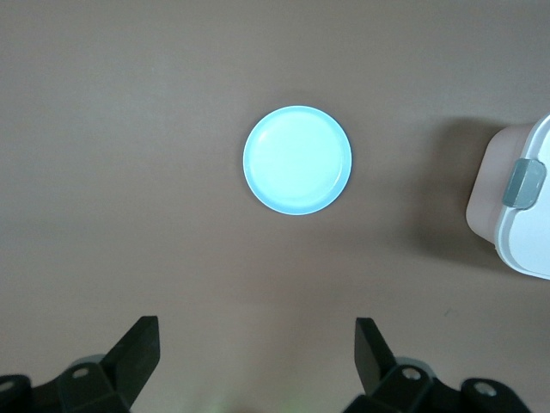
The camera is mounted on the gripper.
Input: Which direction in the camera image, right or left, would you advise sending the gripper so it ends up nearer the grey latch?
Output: right
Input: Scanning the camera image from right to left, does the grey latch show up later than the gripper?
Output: no
